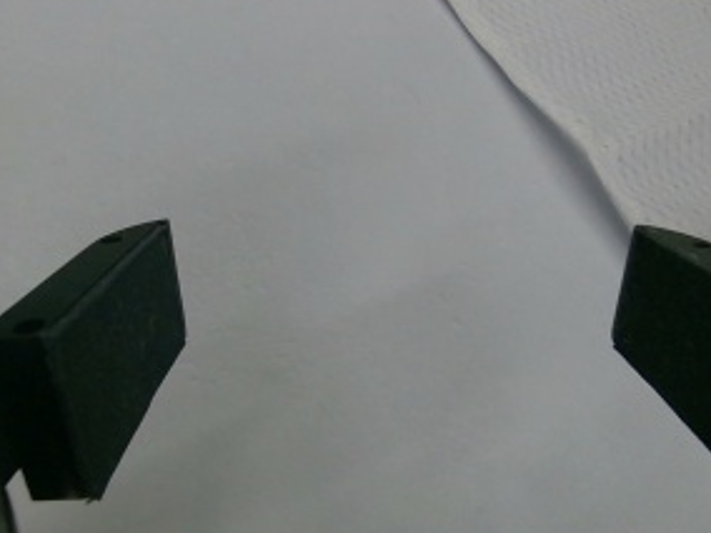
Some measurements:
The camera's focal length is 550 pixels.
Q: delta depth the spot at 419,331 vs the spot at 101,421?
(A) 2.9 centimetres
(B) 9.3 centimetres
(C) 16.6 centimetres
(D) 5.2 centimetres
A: B
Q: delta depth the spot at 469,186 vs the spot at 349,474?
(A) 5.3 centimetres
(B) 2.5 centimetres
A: A
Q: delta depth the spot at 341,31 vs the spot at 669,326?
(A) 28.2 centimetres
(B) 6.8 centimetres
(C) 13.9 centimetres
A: C
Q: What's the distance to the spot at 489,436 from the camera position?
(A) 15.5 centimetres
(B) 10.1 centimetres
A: A
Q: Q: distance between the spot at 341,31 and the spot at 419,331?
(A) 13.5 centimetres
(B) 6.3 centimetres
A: A
